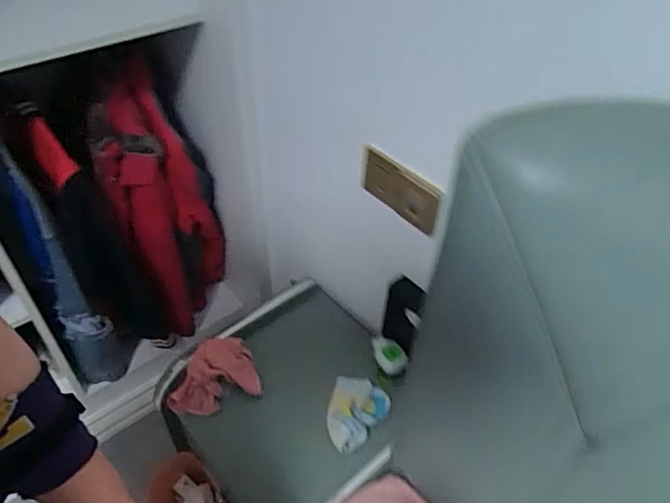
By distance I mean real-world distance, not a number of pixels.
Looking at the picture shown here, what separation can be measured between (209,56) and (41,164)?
424 millimetres

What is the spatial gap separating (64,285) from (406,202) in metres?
0.830

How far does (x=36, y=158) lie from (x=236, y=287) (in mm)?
665

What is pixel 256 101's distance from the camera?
107.4 centimetres

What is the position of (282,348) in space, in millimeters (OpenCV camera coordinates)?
(-112, 206, 1108)

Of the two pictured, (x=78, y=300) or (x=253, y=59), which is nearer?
(x=253, y=59)

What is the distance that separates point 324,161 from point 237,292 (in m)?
0.618

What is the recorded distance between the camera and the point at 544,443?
0.546 m

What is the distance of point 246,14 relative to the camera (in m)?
0.873

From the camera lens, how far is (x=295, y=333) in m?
1.126

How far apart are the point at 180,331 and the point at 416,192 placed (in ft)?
3.102

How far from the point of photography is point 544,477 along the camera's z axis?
21.87 inches

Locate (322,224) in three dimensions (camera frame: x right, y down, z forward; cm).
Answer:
(-3.1, -6.8, 130.6)

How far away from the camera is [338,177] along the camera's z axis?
3.820 ft

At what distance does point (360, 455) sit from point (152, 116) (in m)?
0.847

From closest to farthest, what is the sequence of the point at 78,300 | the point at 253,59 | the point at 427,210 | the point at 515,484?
the point at 515,484 → the point at 427,210 → the point at 253,59 → the point at 78,300

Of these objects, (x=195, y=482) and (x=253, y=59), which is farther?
(x=195, y=482)

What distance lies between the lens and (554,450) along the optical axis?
1.751 feet

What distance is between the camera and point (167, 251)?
134.8cm

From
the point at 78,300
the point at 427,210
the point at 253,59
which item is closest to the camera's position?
the point at 427,210

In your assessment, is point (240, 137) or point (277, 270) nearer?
point (240, 137)

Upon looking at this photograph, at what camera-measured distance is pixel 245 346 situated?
3.466 ft

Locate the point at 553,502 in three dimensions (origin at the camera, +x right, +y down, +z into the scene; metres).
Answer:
(0.230, 0.265, 0.549)
